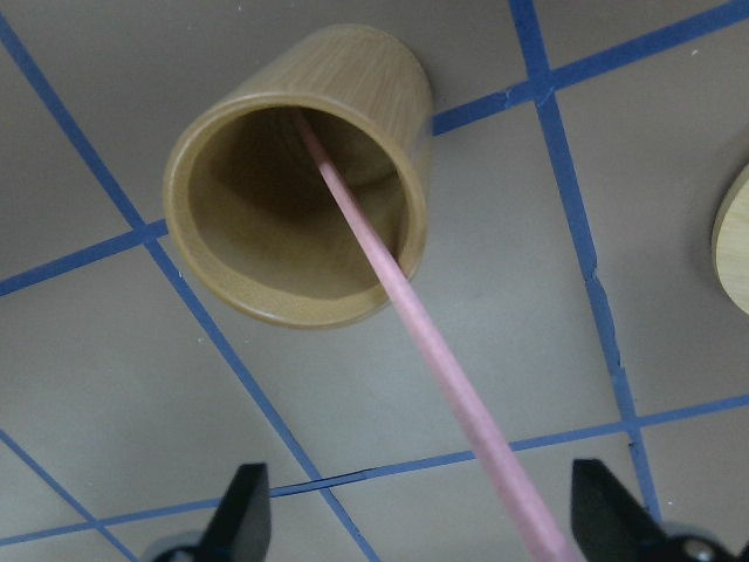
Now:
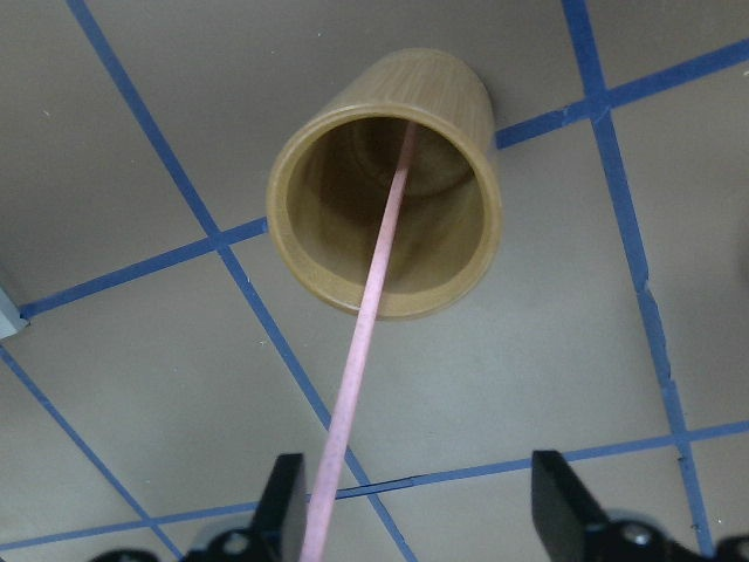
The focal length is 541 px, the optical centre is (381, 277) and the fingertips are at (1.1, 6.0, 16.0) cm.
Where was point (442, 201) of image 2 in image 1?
[378, 192]
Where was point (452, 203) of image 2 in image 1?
[387, 194]
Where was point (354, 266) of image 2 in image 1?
[276, 268]
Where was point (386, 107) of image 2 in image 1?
[289, 96]
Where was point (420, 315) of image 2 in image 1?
[345, 323]
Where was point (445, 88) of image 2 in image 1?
[366, 71]
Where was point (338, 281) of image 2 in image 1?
[255, 287]
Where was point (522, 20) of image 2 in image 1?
out of view
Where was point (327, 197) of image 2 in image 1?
[246, 193]
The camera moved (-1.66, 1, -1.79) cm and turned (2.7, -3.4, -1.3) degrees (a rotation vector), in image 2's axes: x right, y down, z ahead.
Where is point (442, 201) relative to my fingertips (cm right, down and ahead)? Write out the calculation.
In image 1: (378, 192)
Lens distortion: small
Corrected for the turn = (378, 192) rotated by (-2.7, 3.4, 1.3) degrees = (412, 218)
Parallax in x = 412 - 442 = -30 px
Pixels from centre = 412 - 381 = 31 px
Depth = (focal length * move right - pixels from centre * move ahead) / parallax = (541 * (-1.66) - 31 * (-1.79)) / (-30) = (-898.06 - (-55.49)) / (-30) = -842.57 / (-30) = 28.1 cm
Right of the camera = (x - centre x) * depth / focal length = (442 - 381) * 28.1 / 541 = 3.2 cm
Down from the camera = (y - centre y) * depth / focal length = (201 - 277) * 28.1 / 541 = -3.9 cm
From the fingertips = (right, down, depth) - fingertips = (3.2, -3.9, 28.1) - (1.1, 6.0, 16.0) = (2.1, -9.9, 12.1) cm
Is that point where the fingertips would close? no
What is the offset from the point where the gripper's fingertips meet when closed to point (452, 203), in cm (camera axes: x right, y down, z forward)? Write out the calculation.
In image 1: (387, 194)
Lens distortion: small
Corrected for the turn = (387, 194) rotated by (-2.7, 3.4, 1.3) degrees = (421, 220)
Parallax in x = 421 - 452 = -31 px
Pixels from centre = 421 - 381 = 40 px
Depth = (focal length * move right - pixels from centre * move ahead) / parallax = (541 * (-1.66) - 40 * (-1.79)) / (-31) = (-898.06 - (-71.6)) / (-31) = -826.46 / (-31) = 26.7 cm
Right of the camera = (x - centre x) * depth / focal length = (452 - 381) * 26.7 / 541 = 3.5 cm
Down from the camera = (y - centre y) * depth / focal length = (203 - 277) * 26.7 / 541 = -3.7 cm
From the fingertips = (right, down, depth) - fingertips = (3.5, -3.7, 26.7) - (1.1, 6.0, 16.0) = (2.4, -9.7, 10.7) cm
Is that point where the fingertips would close? no
